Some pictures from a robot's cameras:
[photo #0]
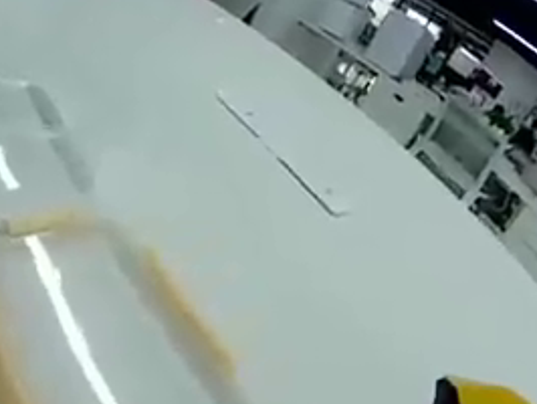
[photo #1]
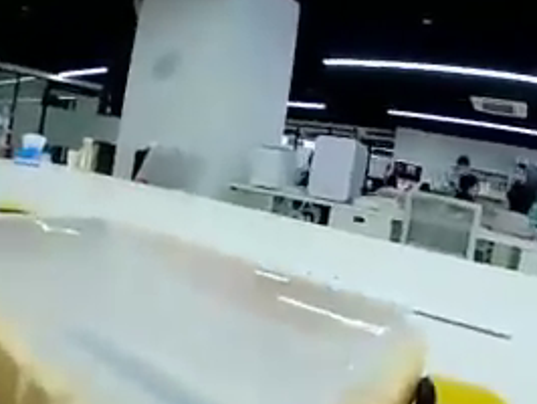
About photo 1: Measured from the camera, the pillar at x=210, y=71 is 307.4 cm away.
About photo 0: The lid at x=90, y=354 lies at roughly 23.4 cm from the camera.
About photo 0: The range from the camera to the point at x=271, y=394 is 28.6 cm.
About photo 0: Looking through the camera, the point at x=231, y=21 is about 137.1 cm away.
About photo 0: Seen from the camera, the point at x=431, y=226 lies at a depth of 73.7 cm.
